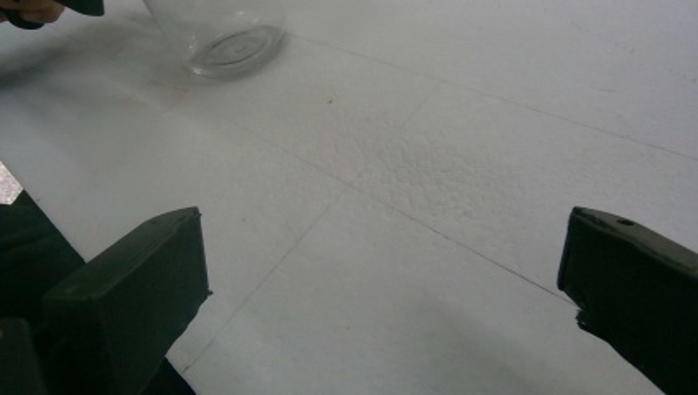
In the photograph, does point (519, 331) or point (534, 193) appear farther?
point (534, 193)

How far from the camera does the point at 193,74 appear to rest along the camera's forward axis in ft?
0.878

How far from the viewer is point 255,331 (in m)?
0.148

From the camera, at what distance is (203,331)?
15.1 centimetres

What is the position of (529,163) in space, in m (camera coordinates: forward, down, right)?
(0.174, -0.016, 0.088)

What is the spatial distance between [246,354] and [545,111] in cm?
19.0

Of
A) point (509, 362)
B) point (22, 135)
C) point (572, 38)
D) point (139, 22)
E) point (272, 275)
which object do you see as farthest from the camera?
point (139, 22)

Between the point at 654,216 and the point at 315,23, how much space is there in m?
0.250

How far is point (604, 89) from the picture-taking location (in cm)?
19.4

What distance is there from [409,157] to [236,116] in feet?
0.382

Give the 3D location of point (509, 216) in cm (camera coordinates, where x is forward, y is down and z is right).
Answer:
(16.0, 0.9, 7.2)

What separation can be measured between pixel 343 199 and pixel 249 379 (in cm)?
8.8

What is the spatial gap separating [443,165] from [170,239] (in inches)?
5.45

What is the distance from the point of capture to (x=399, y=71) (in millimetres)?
231

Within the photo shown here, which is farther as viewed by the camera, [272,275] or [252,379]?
[272,275]

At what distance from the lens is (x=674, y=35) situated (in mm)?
209

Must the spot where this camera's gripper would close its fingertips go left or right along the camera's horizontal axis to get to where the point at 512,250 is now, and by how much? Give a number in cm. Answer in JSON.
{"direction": "right", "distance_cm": 6.1}

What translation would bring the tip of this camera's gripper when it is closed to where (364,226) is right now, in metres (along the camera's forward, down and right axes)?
(0.056, 0.007, -0.001)

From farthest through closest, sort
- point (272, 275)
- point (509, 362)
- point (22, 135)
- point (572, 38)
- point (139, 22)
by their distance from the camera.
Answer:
point (139, 22), point (22, 135), point (572, 38), point (272, 275), point (509, 362)

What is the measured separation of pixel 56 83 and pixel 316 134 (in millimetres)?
240

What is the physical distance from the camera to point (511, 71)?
0.701ft

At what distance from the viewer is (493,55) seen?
0.738 feet

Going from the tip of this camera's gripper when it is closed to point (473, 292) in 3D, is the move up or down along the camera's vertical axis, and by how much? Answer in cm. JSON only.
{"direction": "down", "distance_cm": 3.2}

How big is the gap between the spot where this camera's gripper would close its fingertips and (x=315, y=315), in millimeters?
60

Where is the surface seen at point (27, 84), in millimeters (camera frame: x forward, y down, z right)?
(295, -93, -266)

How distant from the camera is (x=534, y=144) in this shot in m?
0.180
